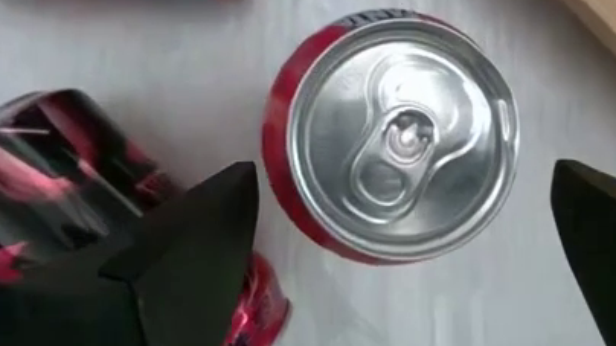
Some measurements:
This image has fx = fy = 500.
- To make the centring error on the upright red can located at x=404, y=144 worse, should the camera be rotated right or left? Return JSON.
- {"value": "left"}
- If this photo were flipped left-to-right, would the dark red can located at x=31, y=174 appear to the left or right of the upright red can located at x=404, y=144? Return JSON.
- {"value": "right"}
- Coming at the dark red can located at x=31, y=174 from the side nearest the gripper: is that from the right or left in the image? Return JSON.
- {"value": "right"}
